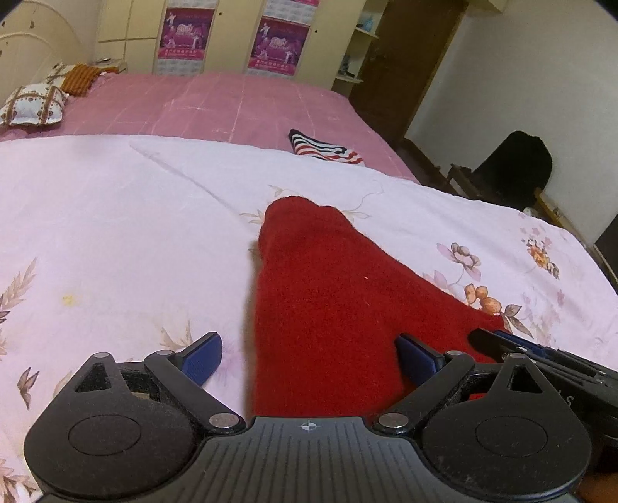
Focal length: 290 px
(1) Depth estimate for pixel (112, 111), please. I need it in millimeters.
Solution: Roughly 881 mm.
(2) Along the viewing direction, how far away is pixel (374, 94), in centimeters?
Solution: Roughly 255.9 cm.
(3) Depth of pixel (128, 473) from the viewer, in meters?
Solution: Roughly 0.037 m.
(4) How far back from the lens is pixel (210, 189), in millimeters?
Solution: Roughly 235 mm.
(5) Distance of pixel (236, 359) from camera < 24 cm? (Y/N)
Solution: Y.
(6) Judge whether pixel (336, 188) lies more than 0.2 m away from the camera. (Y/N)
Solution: Y.
